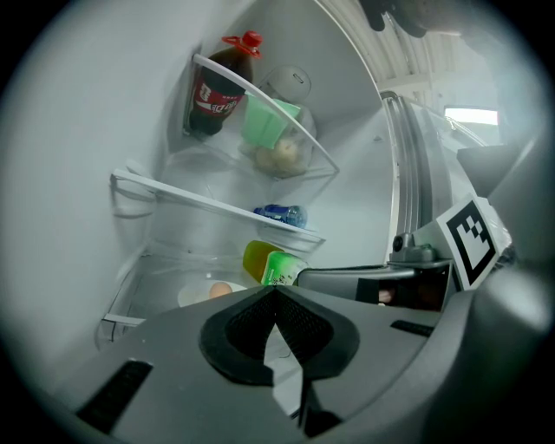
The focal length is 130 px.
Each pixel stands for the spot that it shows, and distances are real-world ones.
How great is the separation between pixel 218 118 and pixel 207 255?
1.306 ft

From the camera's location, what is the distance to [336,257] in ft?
0.978

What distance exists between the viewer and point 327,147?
378 millimetres

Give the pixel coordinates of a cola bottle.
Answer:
(219, 89)

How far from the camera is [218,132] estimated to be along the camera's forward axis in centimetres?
33.3

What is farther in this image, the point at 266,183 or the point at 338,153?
the point at 266,183

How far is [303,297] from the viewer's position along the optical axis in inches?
3.19

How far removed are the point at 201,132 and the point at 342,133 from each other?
432mm

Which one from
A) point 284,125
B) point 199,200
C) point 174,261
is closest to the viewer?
point 199,200

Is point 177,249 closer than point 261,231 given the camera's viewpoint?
Yes

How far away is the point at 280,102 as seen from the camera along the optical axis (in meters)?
0.188

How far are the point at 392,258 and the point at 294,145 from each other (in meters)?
0.362

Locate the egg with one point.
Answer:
(219, 289)

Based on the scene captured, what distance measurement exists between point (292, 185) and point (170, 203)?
40.0 centimetres

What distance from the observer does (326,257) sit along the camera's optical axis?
1.040ft

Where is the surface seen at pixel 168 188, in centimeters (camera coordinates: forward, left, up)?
(11.2, 11.2, 3.6)

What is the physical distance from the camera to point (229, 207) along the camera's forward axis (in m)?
0.159

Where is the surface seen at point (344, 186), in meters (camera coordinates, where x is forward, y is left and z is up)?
(0.317, -0.183, 0.098)

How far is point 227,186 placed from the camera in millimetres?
420
